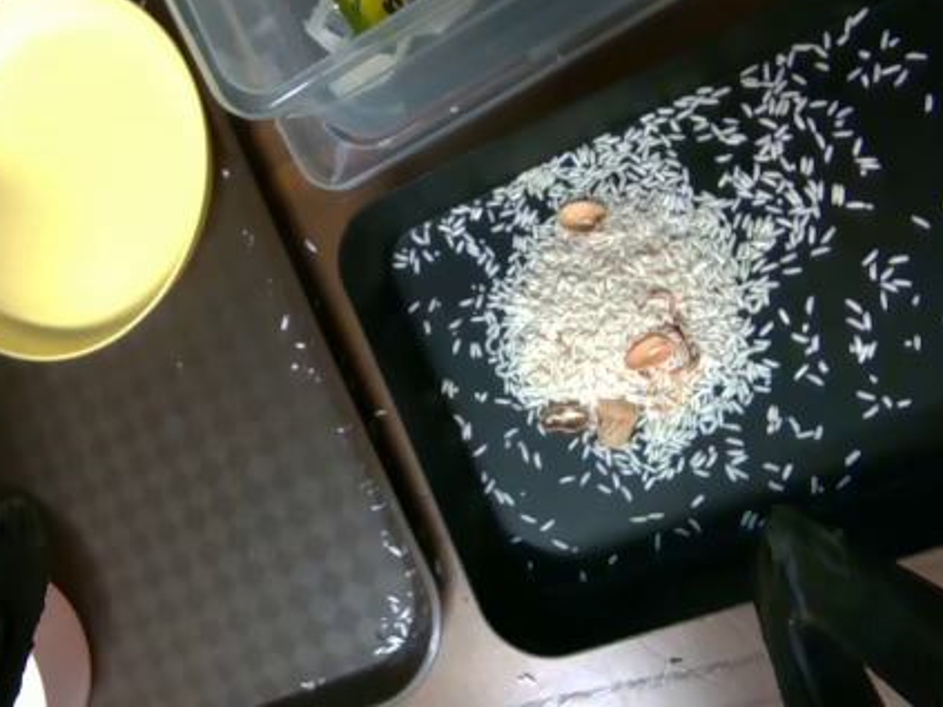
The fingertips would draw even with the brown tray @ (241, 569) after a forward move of 18.8 cm.
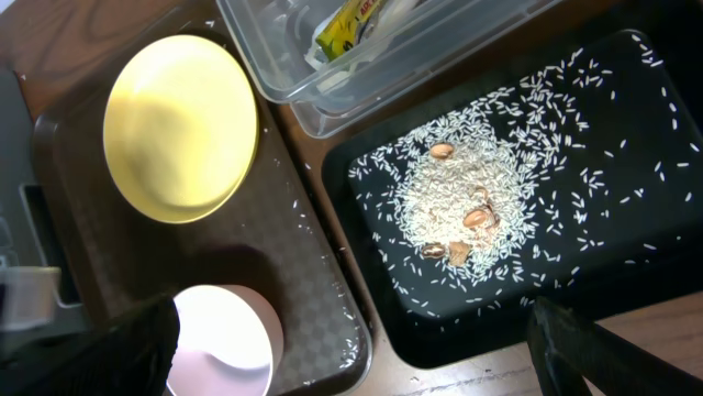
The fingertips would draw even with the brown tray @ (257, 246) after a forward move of 22.3 cm.
